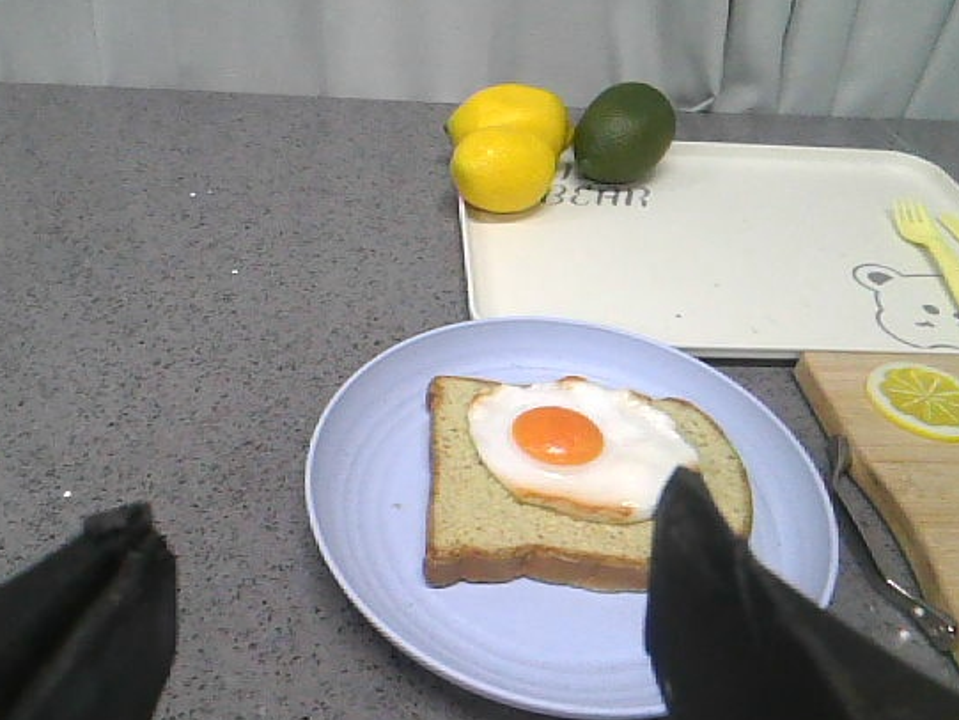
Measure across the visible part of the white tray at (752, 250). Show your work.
Physical size: about 31.0 cm
Edge pixels: (465, 250), (917, 250)
Size in pixels = 917 - 465 = 452 px
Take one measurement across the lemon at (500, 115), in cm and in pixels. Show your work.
Physical size: about 8.3 cm
Edge pixels: (453, 111), (570, 121)
Size in pixels = sqrt((570 - 453)^2 + (121 - 111)^2) = 117 px
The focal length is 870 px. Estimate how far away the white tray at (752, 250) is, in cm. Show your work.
Distance from the camera = focal length * physical size / size in pixels = 870 * 31.0 / 452 = 59.7 cm
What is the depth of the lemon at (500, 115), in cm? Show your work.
Distance from the camera = focal length * physical size / size in pixels = 870 * 8.3 / 117 = 61.7 cm
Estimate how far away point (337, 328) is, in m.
0.50
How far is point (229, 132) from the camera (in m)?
0.69
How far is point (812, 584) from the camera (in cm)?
34.5
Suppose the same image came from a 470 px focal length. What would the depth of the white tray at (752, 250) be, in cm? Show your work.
Distance from the camera = focal length * physical size / size in pixels = 470 * 31.0 / 452 = 32.2 cm
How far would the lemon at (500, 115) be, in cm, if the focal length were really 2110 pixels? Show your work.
Distance from the camera = focal length * physical size / size in pixels = 2110 * 8.3 / 117 = 149.7 cm
